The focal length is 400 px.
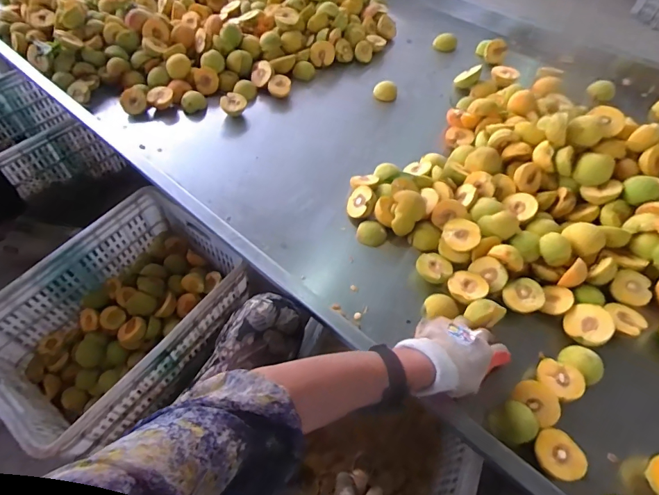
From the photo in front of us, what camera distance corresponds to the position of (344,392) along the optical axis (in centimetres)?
43.6

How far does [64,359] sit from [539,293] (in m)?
1.07

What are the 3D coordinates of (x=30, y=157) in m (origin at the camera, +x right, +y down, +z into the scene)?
(-0.881, -0.265, 1.104)

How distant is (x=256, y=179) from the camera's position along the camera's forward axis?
2.781 feet

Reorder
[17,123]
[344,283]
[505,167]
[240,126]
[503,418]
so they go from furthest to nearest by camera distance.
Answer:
1. [17,123]
2. [240,126]
3. [505,167]
4. [344,283]
5. [503,418]

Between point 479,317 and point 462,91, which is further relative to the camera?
point 462,91

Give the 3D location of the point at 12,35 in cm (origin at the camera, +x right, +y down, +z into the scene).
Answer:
(-89.1, -59.3, 104.6)

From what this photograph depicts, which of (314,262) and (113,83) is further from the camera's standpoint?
(113,83)

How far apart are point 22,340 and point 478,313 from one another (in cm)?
100.4

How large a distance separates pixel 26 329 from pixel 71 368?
0.14m

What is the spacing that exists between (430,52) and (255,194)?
2.288 ft

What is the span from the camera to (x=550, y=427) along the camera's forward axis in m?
0.56

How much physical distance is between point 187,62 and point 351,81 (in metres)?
0.42

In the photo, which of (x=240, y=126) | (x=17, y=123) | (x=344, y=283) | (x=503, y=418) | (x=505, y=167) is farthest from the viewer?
(x=17, y=123)

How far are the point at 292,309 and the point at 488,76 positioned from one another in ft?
2.78

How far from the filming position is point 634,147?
804 millimetres

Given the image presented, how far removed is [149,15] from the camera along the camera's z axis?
1001mm

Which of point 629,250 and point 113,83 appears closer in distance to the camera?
point 629,250

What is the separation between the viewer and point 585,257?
71.2 cm

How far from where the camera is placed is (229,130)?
94.0cm

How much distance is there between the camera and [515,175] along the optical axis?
79.5 centimetres

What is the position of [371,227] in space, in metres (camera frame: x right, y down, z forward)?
(0.077, -0.037, 0.753)

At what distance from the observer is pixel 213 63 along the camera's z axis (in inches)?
38.77
